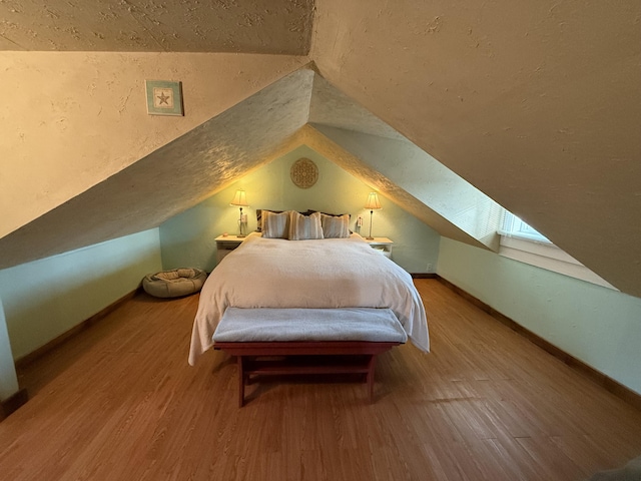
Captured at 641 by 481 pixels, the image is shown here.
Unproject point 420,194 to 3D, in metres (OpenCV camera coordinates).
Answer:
(1.03, -0.47, 2.76)

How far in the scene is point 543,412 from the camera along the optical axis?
158cm

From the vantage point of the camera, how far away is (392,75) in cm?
97

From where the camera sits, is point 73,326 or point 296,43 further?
point 73,326

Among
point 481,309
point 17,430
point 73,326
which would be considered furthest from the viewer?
point 481,309

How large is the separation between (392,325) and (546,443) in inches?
37.0

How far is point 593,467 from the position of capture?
1.25 m

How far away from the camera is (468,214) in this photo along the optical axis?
282cm

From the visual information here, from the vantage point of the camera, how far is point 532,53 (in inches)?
22.2

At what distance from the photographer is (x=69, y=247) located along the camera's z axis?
204cm

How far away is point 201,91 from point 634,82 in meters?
1.39

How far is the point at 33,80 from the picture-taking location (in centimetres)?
113

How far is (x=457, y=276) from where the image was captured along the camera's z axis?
3521mm

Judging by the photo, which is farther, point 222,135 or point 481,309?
point 481,309

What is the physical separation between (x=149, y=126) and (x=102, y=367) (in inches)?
67.8

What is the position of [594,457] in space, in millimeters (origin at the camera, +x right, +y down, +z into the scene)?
(1340, 1061, 1300)

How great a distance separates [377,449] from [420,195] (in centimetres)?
221

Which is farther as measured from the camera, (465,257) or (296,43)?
(465,257)

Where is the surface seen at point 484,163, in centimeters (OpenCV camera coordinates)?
(70, -33, 114)

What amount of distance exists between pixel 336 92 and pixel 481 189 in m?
1.10

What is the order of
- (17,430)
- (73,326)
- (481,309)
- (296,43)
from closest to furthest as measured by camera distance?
1. (296,43)
2. (17,430)
3. (73,326)
4. (481,309)

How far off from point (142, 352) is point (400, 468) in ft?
6.36

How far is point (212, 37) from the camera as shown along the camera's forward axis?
1053mm
